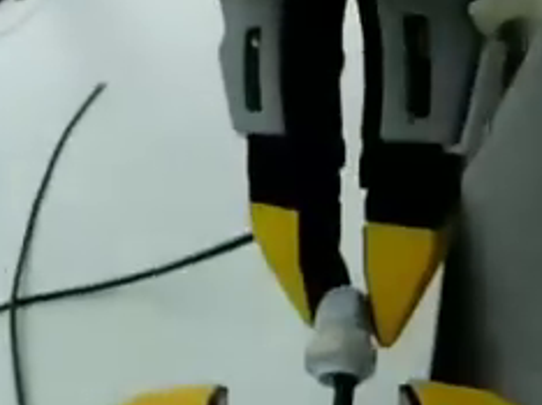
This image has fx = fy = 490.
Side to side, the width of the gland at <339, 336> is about 1.8 centimeters.
